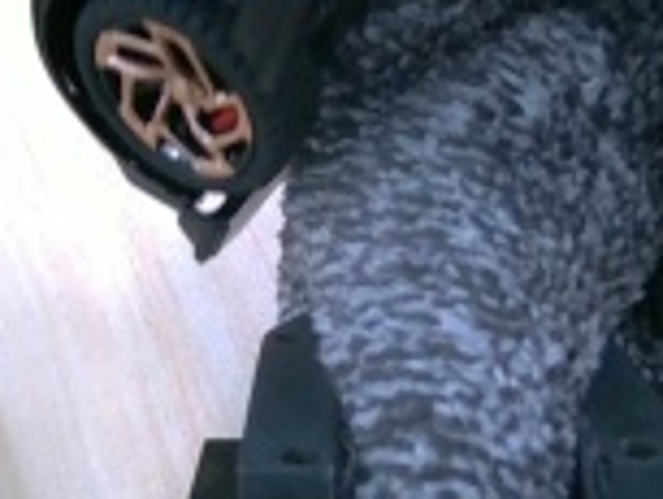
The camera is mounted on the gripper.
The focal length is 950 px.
farther object (the spot at pixel 608,388 | the spot at pixel 175,310):
The spot at pixel 175,310
the spot at pixel 595,162 depth from viewpoint:
9.0 centimeters
the spot at pixel 652,249 observed depth:
9.5 centimeters
